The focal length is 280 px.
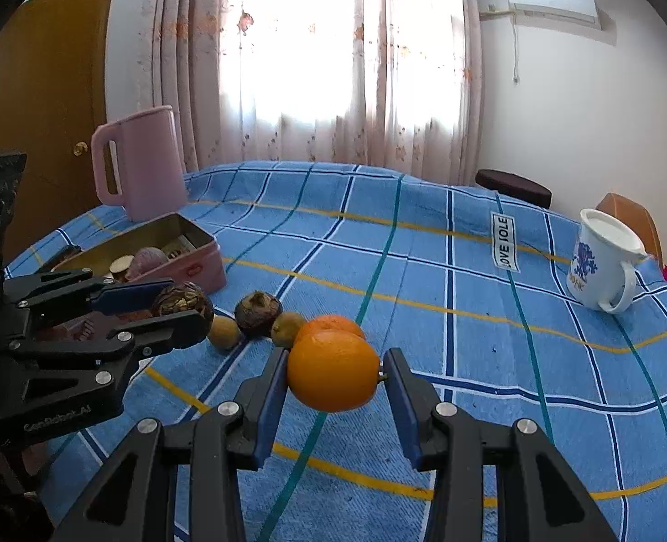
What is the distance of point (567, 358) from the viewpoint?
0.170 metres

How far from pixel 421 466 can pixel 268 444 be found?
4.5 centimetres

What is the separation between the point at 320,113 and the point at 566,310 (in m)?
1.329

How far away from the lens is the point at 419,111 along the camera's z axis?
5.170 ft

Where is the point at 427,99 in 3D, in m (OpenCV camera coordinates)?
(0.633, -1.175, 1.574)

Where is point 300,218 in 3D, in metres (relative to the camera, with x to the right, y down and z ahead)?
(-0.047, -0.076, 0.402)

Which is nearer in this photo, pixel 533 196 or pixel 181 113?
pixel 181 113

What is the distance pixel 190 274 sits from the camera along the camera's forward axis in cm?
23.3

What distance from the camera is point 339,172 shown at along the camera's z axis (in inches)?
17.05

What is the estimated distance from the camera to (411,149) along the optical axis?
1644 millimetres

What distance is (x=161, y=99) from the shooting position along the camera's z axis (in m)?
0.752

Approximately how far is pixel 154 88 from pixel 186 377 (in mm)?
1078

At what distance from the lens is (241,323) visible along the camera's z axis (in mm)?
203

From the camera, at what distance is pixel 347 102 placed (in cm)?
125.8

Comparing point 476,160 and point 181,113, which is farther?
point 476,160

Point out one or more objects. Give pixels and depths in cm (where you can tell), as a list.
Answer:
- orange (334, 370): 10.0 cm
- white enamel mug (603, 265)
- table (468, 311): 22.8 cm
- pink jug (138, 165): 39.7 cm

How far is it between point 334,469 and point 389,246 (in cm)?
25.9

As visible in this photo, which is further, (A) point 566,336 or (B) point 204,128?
(B) point 204,128
